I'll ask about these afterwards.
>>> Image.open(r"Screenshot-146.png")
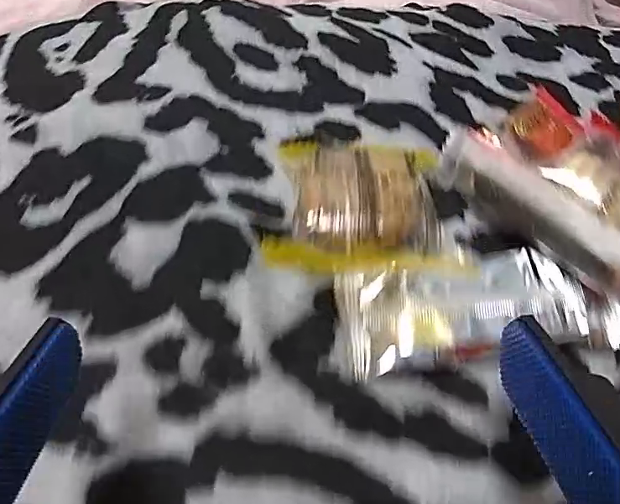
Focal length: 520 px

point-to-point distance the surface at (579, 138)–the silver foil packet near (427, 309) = 4 inches
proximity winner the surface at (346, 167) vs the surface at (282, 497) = the surface at (282, 497)
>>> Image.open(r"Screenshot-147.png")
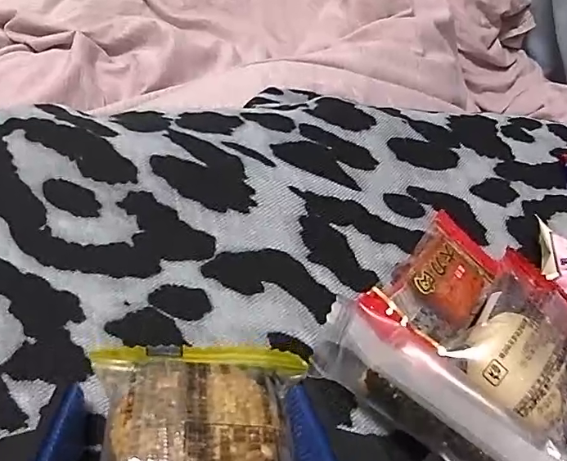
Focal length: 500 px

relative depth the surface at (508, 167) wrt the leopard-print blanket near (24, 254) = 3 inches
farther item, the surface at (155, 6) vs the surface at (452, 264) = the surface at (155, 6)
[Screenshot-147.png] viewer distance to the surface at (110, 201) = 7 inches
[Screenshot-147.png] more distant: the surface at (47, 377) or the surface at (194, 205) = the surface at (194, 205)
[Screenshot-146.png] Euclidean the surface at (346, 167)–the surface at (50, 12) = 20 inches
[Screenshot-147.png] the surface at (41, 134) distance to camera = 7 inches
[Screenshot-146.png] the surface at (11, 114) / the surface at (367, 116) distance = 6 inches
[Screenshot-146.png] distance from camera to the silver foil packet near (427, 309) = 6 inches
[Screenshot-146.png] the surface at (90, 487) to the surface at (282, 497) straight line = 2 inches
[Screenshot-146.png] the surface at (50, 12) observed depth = 19 inches
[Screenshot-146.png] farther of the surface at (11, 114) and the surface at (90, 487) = the surface at (11, 114)
